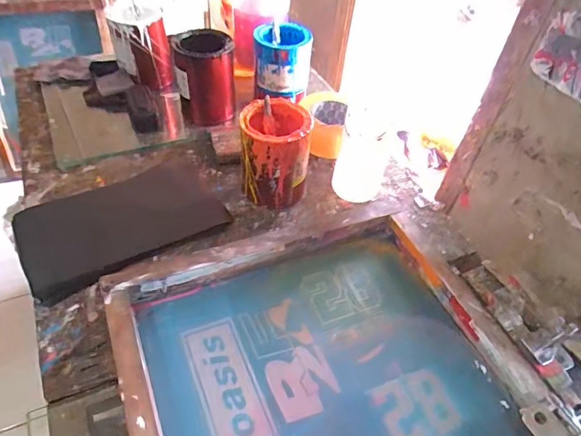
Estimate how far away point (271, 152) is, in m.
0.640
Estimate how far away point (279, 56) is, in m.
0.790
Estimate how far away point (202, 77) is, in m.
0.762
